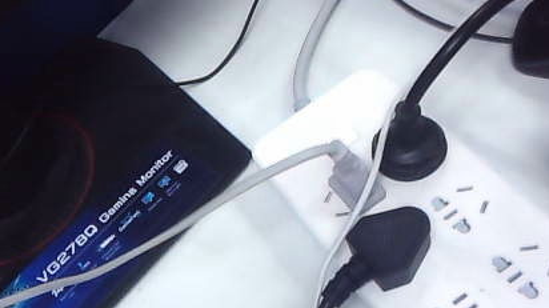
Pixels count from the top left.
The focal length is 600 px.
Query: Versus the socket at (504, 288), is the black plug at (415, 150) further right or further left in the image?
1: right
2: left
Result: 2: left
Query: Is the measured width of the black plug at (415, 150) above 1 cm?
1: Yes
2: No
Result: 1: Yes
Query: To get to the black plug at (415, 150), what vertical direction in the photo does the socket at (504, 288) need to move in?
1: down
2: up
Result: 2: up
